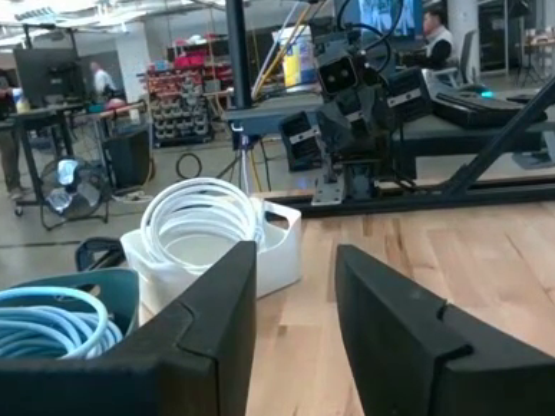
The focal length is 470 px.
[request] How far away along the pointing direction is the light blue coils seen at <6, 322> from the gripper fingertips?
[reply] 23.2 cm forward.
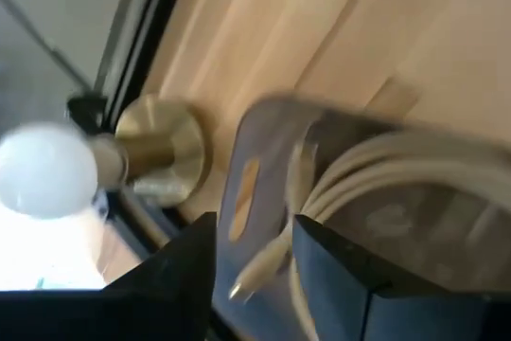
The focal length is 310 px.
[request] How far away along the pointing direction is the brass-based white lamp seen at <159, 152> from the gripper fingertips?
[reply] 16.1 cm forward.
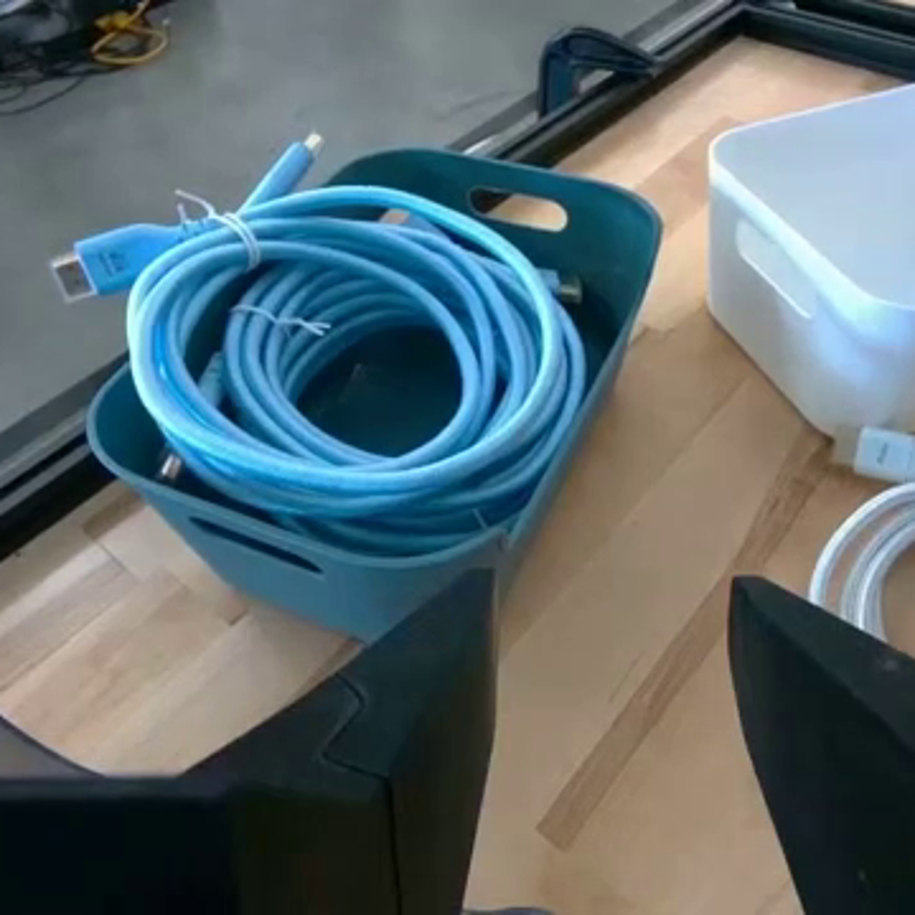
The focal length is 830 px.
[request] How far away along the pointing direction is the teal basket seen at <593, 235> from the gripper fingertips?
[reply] 27.3 cm forward.
